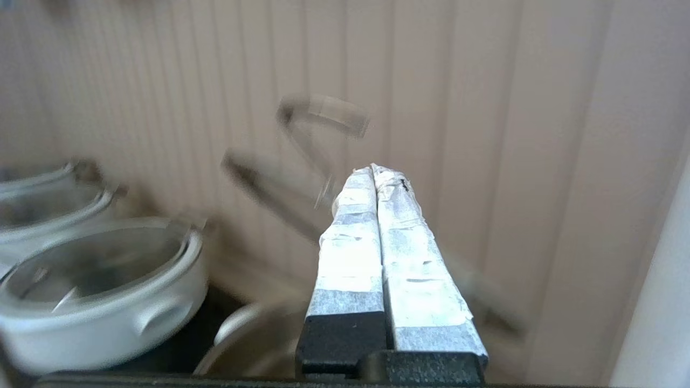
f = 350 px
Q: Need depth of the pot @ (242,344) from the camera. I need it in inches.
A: approx. 18.3 inches
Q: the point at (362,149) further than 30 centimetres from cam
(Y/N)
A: Y
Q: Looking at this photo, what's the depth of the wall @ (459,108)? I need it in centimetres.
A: approx. 41.7 centimetres
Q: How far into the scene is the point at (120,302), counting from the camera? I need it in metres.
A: approx. 0.531 metres
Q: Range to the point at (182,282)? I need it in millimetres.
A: approx. 615 millimetres
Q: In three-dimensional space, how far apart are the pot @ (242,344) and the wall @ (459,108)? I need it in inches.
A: approx. 16.1 inches
